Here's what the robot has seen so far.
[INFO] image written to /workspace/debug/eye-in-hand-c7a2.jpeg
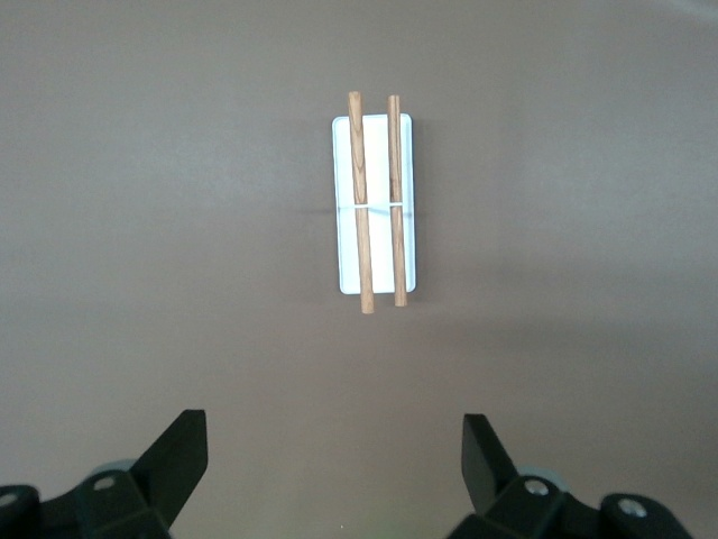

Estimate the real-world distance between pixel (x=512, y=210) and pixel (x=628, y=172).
16.5 centimetres
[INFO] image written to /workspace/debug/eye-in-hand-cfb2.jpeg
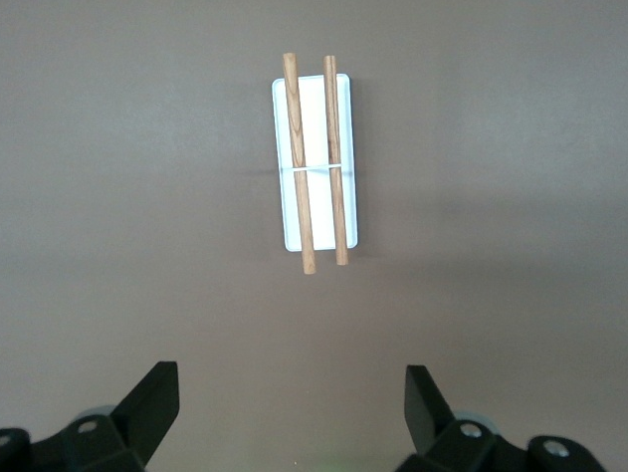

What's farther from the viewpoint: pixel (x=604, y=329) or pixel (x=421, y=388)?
Pixel (x=604, y=329)
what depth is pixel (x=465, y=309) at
58.4 centimetres
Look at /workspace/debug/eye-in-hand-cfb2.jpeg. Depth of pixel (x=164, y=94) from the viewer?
54.4 centimetres
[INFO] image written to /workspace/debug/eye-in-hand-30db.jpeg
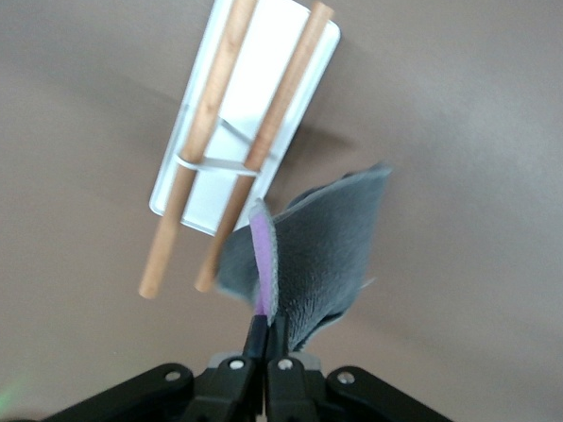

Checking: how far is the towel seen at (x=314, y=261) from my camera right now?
19.2 centimetres
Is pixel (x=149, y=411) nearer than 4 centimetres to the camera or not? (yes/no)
No
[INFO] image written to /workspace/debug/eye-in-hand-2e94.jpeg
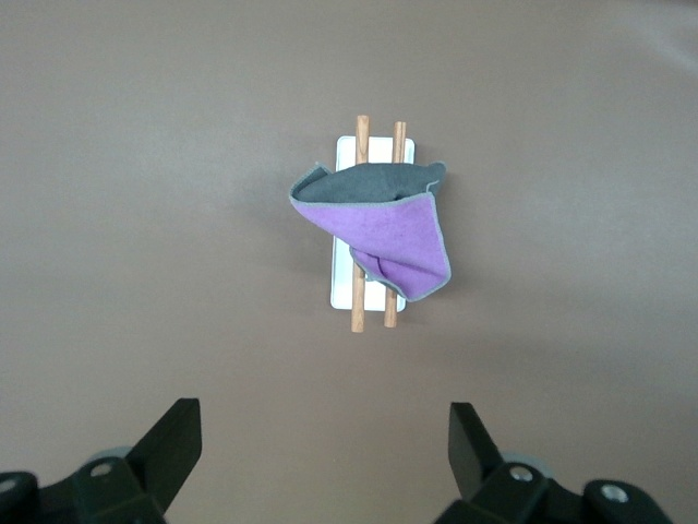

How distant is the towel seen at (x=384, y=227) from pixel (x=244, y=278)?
26.4 centimetres
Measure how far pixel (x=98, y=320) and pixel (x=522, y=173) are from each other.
65.4 centimetres
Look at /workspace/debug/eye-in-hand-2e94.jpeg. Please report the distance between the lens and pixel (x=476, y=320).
61.0 centimetres
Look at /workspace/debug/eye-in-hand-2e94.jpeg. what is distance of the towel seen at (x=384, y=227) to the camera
44.2 centimetres
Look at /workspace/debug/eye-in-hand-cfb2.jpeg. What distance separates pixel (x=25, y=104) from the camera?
55.2 centimetres
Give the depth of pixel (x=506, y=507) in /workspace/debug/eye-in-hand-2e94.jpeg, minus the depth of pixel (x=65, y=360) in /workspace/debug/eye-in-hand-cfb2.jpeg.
-53.2 centimetres
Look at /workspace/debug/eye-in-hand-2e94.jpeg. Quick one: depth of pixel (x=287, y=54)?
58.2 centimetres
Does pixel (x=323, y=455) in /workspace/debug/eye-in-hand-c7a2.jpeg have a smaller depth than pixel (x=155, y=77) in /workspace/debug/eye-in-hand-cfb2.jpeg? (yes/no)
No
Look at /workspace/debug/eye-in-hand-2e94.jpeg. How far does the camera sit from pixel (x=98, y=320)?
62.8 centimetres
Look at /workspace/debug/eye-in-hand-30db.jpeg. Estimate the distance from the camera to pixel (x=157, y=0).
31.7 centimetres
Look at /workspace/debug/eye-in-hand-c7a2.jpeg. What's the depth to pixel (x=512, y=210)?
60.0 centimetres
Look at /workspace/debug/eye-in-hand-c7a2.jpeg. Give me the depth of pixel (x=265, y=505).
67.2 centimetres
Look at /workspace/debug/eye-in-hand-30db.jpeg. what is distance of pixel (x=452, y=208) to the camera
39.7 centimetres
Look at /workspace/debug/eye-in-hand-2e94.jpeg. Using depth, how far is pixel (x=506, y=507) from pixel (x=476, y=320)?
53.9 centimetres
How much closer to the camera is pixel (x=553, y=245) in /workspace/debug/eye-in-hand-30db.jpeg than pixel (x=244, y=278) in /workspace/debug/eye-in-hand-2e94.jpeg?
20.0 centimetres
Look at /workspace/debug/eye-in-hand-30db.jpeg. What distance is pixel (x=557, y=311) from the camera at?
45.7 centimetres
